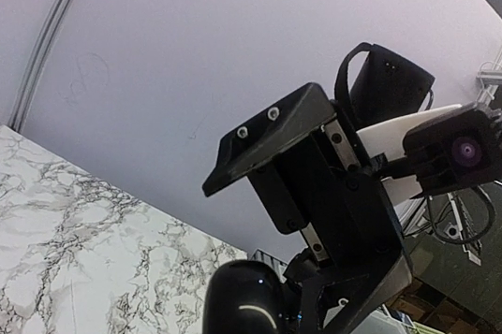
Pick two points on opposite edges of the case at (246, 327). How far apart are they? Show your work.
Real span: about 1.9 cm
Endpoints: (202, 326), (288, 329)
Span in the image = sqrt((288 - 202)^2 + (329 - 326)^2) = 86 px
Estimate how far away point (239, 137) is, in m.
0.17
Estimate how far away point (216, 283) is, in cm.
7.5
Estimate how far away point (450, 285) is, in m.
2.86
